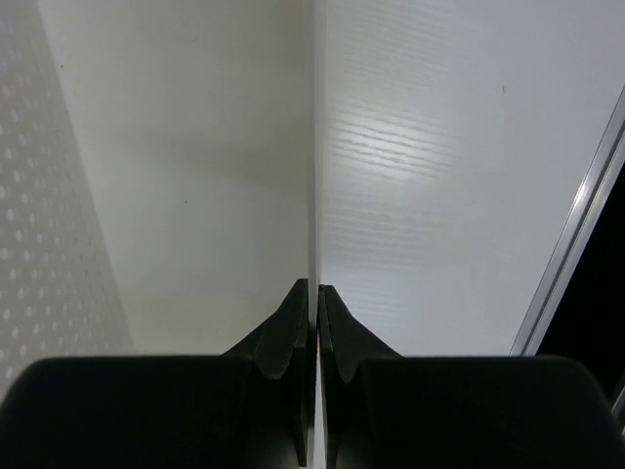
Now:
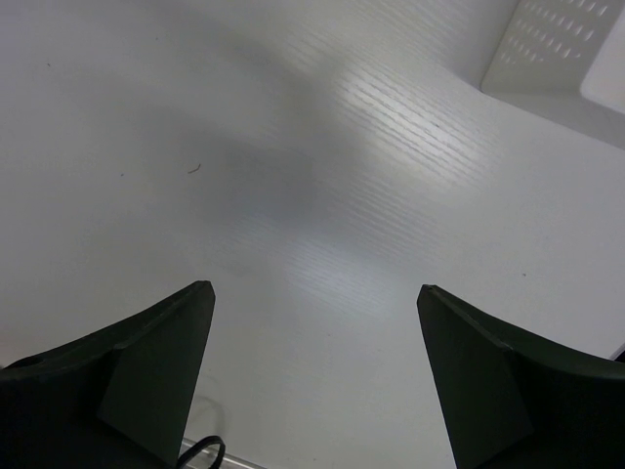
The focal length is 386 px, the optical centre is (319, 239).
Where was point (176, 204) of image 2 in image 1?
out of view
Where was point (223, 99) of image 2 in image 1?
out of view
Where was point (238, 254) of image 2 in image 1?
out of view
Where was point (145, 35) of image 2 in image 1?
out of view
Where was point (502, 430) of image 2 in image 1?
on the gripper
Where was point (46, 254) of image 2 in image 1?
out of view
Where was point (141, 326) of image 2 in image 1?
on the gripper
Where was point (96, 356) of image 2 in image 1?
on the gripper
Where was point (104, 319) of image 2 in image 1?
out of view
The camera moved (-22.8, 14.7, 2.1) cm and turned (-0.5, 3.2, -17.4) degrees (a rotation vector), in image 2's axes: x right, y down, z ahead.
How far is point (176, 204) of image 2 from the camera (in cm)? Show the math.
Match in image 1: out of view, so can't triangulate
Depth ≈ 26.7 cm
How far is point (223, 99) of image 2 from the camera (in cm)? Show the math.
Match in image 1: out of view, so can't triangulate
Depth ≈ 24.1 cm
